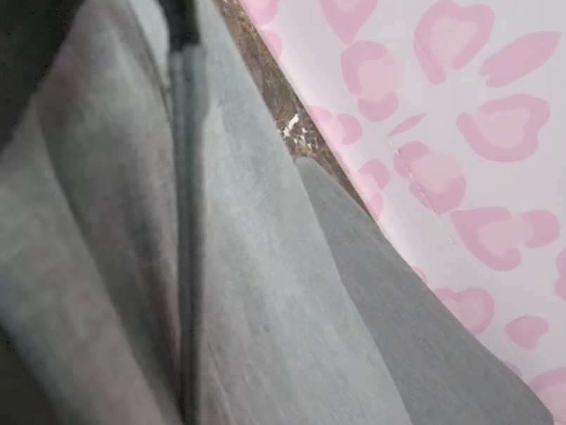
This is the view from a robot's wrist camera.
Prompt: depth of the spot at pixel (543,329)
[1] 54 centimeters
[2] 115 centimeters
[3] 25 centimeters
Response: 1

Prompt: How far back from the lens is the spot at pixel (538,383)?
[1] 57 centimeters
[2] 273 centimeters
[3] 124 centimeters
[4] 26 centimeters
Response: 1

Prompt: Measure the straight-line distance from the spot at pixel (432,399) to the spot at pixel (543,329).
[1] 5 centimeters
[2] 35 centimeters
[3] 19 centimeters
[4] 10 centimeters
Response: 3

Prompt: How far is the spot at pixel (499,0) located from the spot at pixel (394,91)?
[1] 10 centimeters
[2] 18 centimeters
Response: 1

Prompt: camera to the spot at pixel (432,399) distance pls
[1] 29 centimeters
[2] 41 centimeters
[3] 58 centimeters
[4] 20 centimeters
Response: 2

Prompt: Please tell me the depth of the spot at pixel (446,129) as seen from the camera.
[1] 90 centimeters
[2] 51 centimeters
Response: 2

